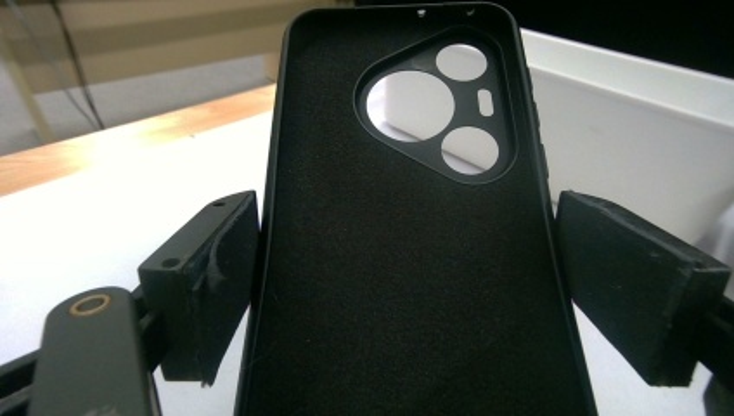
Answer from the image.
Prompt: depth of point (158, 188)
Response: 27.2 cm

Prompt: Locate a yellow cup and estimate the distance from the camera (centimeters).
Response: Not visible

